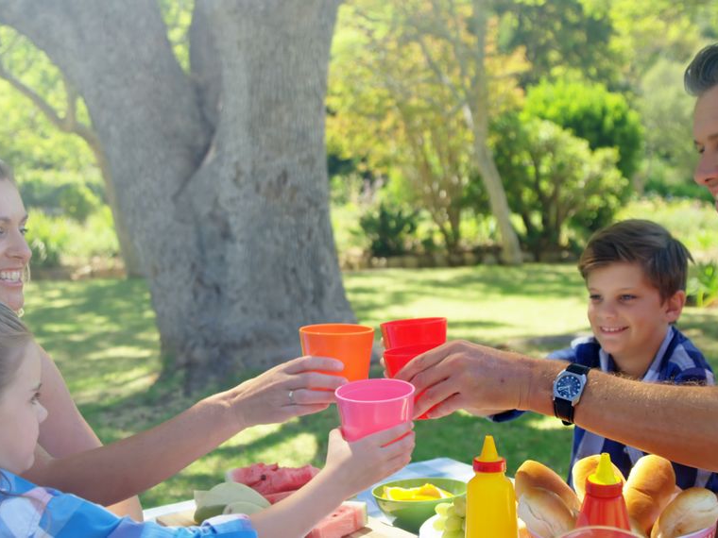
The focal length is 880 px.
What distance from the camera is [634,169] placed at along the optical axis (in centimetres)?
2015

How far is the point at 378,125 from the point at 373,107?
1.43 ft

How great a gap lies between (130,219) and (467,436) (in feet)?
11.8

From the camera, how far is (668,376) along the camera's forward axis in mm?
3040

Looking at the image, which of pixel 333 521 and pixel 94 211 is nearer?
pixel 333 521

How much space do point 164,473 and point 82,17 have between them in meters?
5.86

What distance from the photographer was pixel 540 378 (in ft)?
6.91

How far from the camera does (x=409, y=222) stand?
1747 centimetres

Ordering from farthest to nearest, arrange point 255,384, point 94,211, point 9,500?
point 94,211 > point 255,384 > point 9,500

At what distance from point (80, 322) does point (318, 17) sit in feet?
22.5

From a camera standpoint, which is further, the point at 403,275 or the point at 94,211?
the point at 94,211

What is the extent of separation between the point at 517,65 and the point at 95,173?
16.3m

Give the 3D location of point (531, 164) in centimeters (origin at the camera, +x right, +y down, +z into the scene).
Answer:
(350, -212, 1774)

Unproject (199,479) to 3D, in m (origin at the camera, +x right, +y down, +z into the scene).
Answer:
(-1.09, 1.44, 6.08)

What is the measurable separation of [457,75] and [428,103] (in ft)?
4.27

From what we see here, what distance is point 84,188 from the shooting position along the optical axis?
24584 mm

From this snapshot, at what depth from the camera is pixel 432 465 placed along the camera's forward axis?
335 cm

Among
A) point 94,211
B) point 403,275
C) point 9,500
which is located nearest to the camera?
point 9,500

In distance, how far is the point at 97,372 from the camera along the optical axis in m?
9.34

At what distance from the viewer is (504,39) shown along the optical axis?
33314mm

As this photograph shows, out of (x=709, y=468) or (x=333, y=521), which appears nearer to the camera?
(x=709, y=468)

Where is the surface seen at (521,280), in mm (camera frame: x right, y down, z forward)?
(2777, 202, 14991)

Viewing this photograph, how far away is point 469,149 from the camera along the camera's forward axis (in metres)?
18.1
